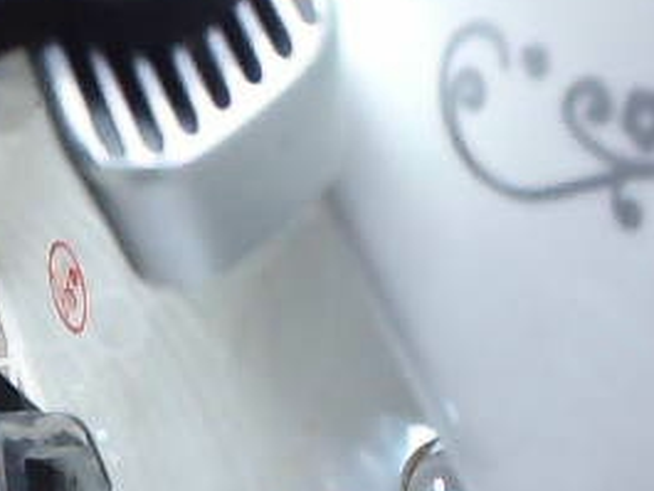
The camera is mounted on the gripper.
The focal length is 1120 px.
Prompt: How far is the point at (230, 452) from the point at (230, 339), in inches? Use a full sentence.
Response: Measured in 3D, the distance from the point at (230, 452) to the point at (230, 339) is 1 inch.

Prompt: How far is the point at (30, 260) from the point at (312, 85), in inches? Use a full sentence.
Response: Measured in 3D, the distance from the point at (30, 260) to the point at (312, 85) is 11 inches.

Prompt: How far is the point at (171, 240) from the point at (243, 393), in inches? Use a full sentence.
Response: Measured in 3D, the distance from the point at (171, 240) to the point at (243, 393) is 6 inches.

Prompt: What's the depth of the point at (30, 260) in this frame, in inches? Use a full sentence.
Response: The depth of the point at (30, 260) is 13 inches.

